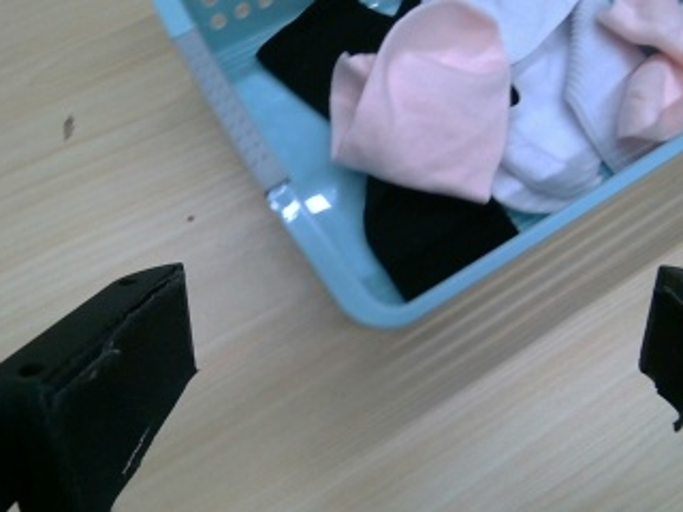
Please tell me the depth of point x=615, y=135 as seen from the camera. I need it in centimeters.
It's 24.4 cm away.
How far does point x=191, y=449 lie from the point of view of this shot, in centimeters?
22.4 cm.
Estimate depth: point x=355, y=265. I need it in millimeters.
Close to 242 mm.
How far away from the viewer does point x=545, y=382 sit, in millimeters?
226 mm from the camera.
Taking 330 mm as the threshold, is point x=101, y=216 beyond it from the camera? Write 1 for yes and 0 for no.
0
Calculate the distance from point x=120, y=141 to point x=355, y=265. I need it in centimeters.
~15.3 cm
